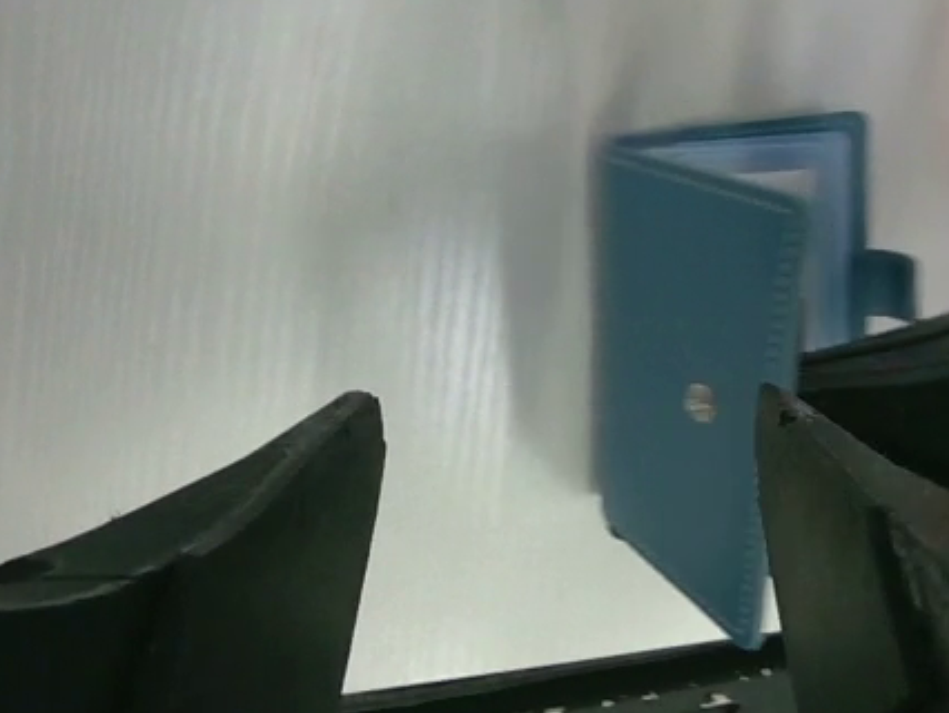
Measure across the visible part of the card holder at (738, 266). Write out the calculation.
Physical size ~ 13.5 cm
Opposite edges: (752, 645), (757, 121)
Size in the image = sqrt((757 - 752)**2 + (645 - 121)**2) = 524 px
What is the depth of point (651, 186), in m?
0.205
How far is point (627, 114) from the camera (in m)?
0.229
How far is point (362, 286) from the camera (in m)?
0.209
